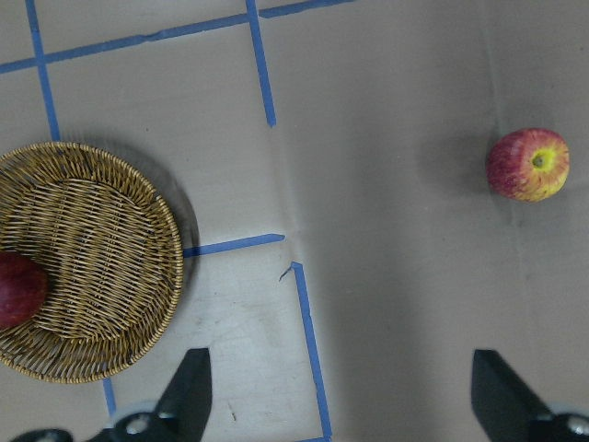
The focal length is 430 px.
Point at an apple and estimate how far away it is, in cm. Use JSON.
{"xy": [528, 163], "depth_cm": 39.8}
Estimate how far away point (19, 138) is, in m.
0.468
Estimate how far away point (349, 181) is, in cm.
46.4
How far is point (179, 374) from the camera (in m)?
0.128
